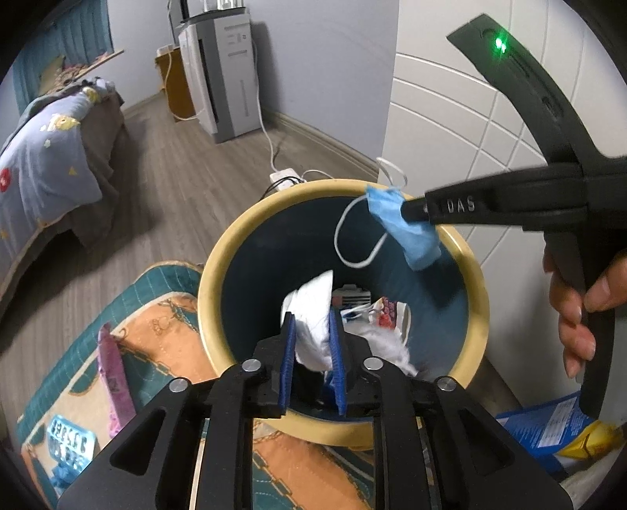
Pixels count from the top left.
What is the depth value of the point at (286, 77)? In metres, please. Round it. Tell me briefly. From where the picture was taken, the point at (286, 77) is about 0.72 metres away.
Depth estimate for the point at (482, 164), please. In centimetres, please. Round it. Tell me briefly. Measured from the camera, the point at (482, 164) is 24 centimetres away.
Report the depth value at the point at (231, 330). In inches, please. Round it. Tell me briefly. Measured from the camera, the point at (231, 330) is 8 inches away.
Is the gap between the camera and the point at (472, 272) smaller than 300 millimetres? Yes
